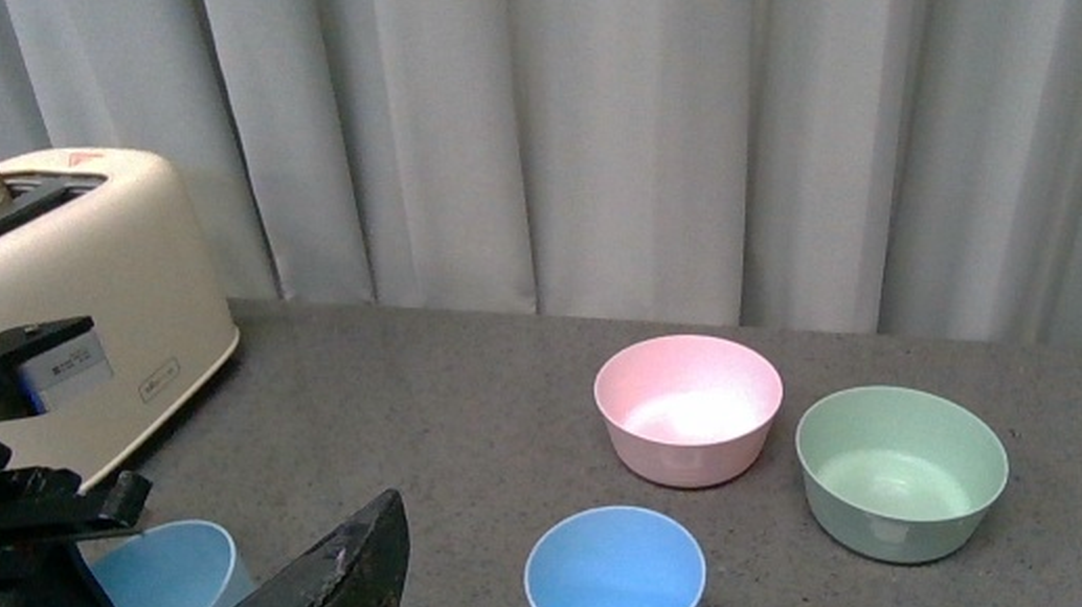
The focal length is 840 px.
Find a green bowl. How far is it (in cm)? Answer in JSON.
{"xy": [903, 467], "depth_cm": 52.8}
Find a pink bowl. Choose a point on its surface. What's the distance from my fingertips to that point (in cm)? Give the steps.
Where the fingertips would meet: pixel (730, 513), depth ~ 10.0 cm
Pink bowl: pixel (689, 400), depth ~ 58.7 cm
Forward = object depth - fingertip depth = 58.7 - 10.0 = 48.7 cm
Right of the fingertips ~ 0.9 cm
Down from the fingertips ~ 3.0 cm
Total distance = sqrt(forward**2 + right**2 + down**2) = sqrt(48.7**2 + 0.9**2 + 3.0**2) = 48.8 cm
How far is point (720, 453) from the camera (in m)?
0.492
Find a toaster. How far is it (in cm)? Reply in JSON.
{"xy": [111, 315], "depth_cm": 50.9}
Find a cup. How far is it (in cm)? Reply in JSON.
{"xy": [614, 576], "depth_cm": 40.1}
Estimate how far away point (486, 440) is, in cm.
55.9
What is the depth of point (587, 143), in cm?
62.7
